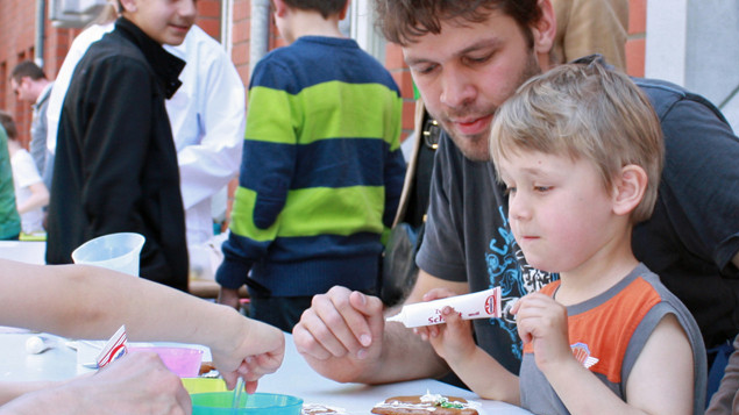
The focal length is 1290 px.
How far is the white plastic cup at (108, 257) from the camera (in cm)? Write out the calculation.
Edges: (73, 250), (140, 264)
True span: about 12.3 cm
Span in pixels = sqrt((140 - 73)^2 + (264 - 250)^2) = 68 px
Distance = focal length * true span / span in pixels = 1290 * 12.3 / 68 = 233.3 cm
